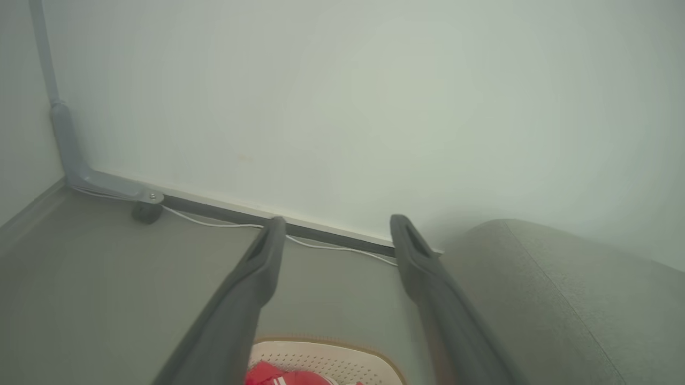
How far does the basket at (326, 360) lie from the point of view of this shot? -> 44.9cm.
Going by depth from the camera, is point (522, 176) the nearer one relative to the seat at (562, 300)? Answer yes or no. -> No.
Give me the depth of point (284, 123). -> 58.5cm.
I'm wondering how far the seat at (562, 300) is from the basket at (326, 360). -> 42.3cm.
Point (322, 206) vs point (533, 306): how much deeper into the scene is the first? -> 28.3cm.
Please give distance of point (322, 206) from point (522, 176). -> 55.6cm.
